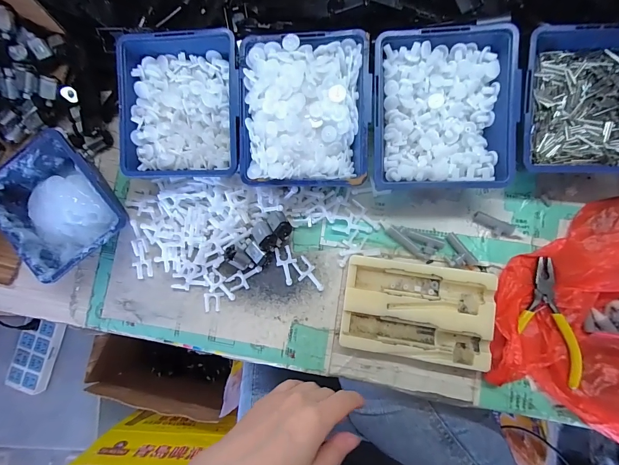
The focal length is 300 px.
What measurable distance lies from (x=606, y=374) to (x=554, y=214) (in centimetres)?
14.8

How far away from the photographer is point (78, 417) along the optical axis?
733 mm

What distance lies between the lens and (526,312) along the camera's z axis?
29.1 centimetres

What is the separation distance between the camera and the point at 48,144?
31.8cm

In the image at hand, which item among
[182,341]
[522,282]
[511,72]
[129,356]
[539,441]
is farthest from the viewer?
[129,356]

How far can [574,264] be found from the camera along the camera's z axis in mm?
281

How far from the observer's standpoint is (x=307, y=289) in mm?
323

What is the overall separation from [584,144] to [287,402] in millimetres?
342

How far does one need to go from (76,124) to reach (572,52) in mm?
523

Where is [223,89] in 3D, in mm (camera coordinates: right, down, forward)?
(-91, -150, 318)

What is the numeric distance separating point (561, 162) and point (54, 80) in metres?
0.540

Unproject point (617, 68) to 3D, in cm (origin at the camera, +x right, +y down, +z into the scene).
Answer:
(27.2, -14.5, 27.0)

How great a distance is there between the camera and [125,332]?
33.8 centimetres

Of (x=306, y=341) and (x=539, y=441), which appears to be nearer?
(x=306, y=341)

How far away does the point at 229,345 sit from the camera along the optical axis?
0.326 metres

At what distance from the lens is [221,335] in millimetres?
329

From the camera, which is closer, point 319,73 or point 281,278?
point 319,73

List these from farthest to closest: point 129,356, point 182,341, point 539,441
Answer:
point 129,356 > point 539,441 > point 182,341

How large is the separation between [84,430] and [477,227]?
943mm

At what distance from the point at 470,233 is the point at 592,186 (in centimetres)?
12.6

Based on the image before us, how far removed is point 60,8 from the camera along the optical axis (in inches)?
13.26

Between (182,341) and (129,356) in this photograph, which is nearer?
(182,341)

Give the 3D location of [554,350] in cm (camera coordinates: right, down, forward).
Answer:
(22.9, 11.0, 28.4)
